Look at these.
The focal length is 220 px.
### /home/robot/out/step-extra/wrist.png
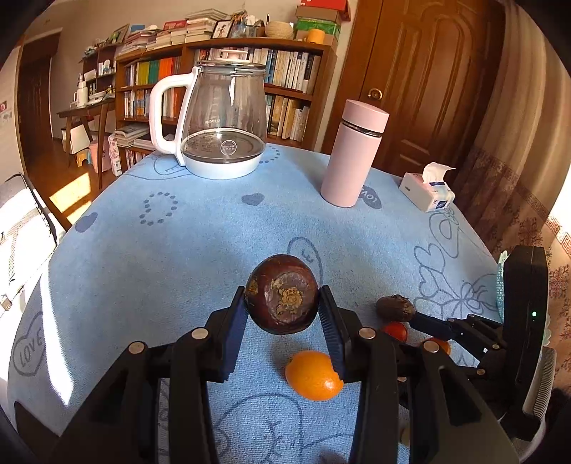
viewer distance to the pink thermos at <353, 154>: 11.0 in
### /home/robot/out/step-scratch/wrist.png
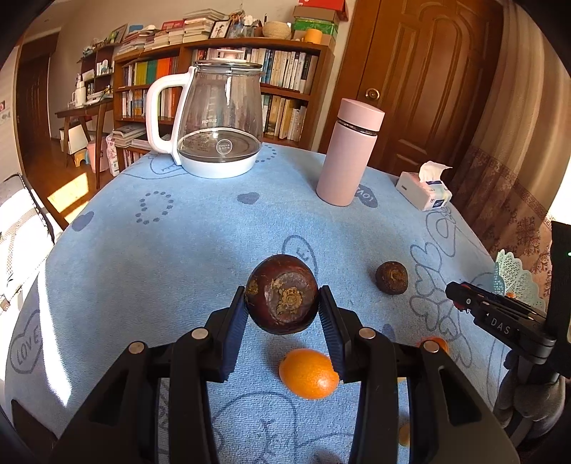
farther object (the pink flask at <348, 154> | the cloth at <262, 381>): the pink flask
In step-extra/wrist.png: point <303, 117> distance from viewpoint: 37.0 in
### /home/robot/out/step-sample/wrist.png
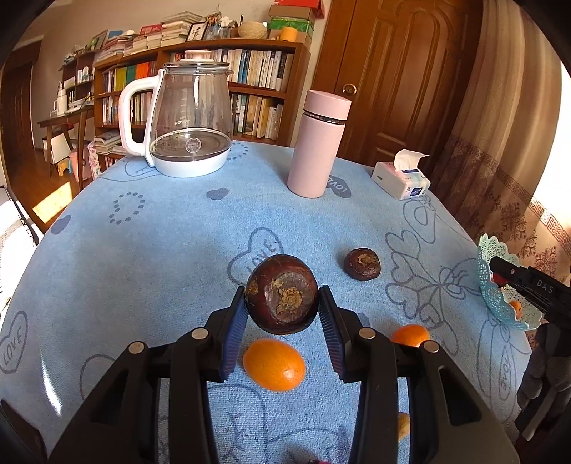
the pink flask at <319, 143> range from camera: 11.1 in
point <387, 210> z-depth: 14.2 in
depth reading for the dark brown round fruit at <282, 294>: 4.0 in
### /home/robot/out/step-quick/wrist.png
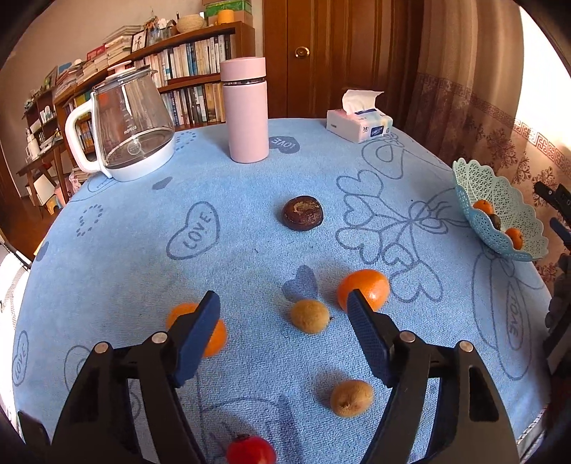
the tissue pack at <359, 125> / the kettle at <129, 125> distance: 15.8 in
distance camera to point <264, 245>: 8.3 in
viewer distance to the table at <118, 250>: 7.7 in
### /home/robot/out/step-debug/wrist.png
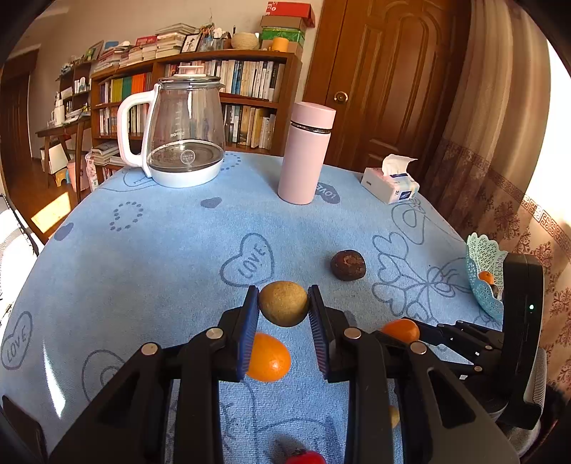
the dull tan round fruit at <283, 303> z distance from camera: 4.2 in
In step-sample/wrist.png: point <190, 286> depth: 7.2 in
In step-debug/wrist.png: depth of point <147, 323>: 6.1 in
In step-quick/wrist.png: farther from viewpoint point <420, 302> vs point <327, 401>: point <420, 302>
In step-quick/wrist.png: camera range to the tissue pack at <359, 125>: 13.9 in
